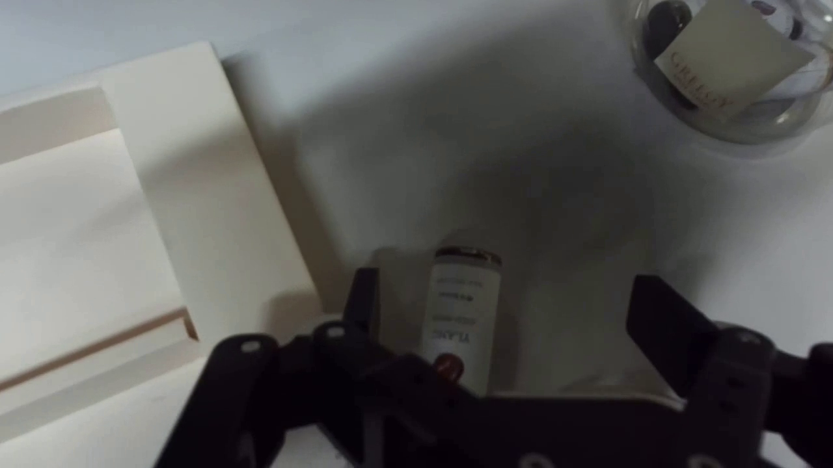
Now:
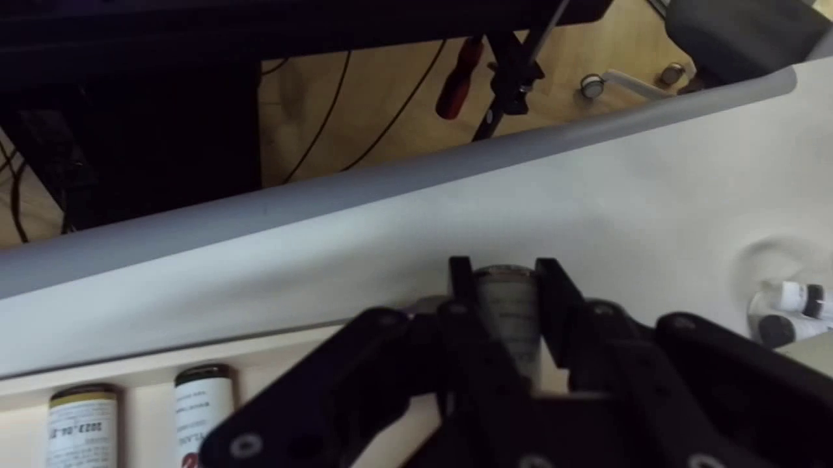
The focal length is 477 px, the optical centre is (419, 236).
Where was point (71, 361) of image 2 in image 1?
out of view
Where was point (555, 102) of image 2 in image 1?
out of view
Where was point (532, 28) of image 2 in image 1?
out of view
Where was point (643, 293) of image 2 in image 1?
[451, 21]
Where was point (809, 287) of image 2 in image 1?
out of view
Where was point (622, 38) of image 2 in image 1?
out of view
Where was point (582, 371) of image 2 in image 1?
on the gripper
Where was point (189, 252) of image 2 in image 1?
out of view
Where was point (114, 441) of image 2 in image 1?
out of view
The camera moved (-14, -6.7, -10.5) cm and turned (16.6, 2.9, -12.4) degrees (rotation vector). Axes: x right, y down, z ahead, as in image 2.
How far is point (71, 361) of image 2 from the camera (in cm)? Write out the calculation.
Same point in image 1: out of view, so can't triangulate
Depth by eye ≈ 22.6 cm
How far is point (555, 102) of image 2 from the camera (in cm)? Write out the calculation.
Same point in image 1: out of view, so can't triangulate
Depth by eye ≈ 158.5 cm
